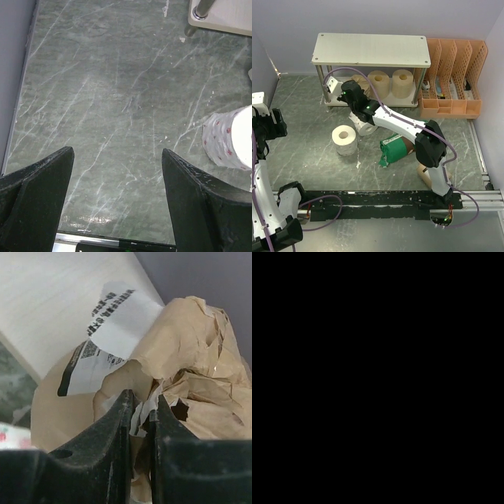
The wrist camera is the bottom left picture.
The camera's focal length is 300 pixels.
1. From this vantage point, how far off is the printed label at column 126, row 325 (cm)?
15.4
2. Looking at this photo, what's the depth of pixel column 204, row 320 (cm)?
16.3
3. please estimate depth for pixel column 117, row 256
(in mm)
357
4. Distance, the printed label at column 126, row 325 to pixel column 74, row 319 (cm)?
17.2
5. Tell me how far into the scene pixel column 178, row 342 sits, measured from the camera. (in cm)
14.6
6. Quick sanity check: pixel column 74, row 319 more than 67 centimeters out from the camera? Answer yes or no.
no
